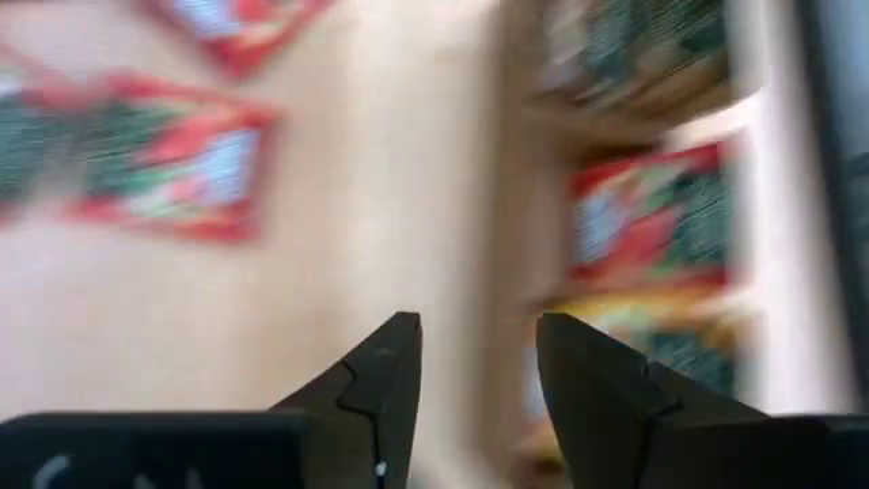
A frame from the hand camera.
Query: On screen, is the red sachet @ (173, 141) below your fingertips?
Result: No.
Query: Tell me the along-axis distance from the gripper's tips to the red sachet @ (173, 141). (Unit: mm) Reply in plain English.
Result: Along where the gripper points, the separation between its tips and the red sachet @ (173, 141) is 94 mm.
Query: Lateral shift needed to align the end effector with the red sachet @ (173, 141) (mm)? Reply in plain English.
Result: In the left-right direction, the red sachet @ (173, 141) is displaced from the claw by 124 mm to the left.
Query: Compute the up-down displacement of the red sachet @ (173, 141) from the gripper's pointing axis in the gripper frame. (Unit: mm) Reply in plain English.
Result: In the eye-in-hand camera, the up/down gap between the gripper's aim and the red sachet @ (173, 141) is 32 mm up.
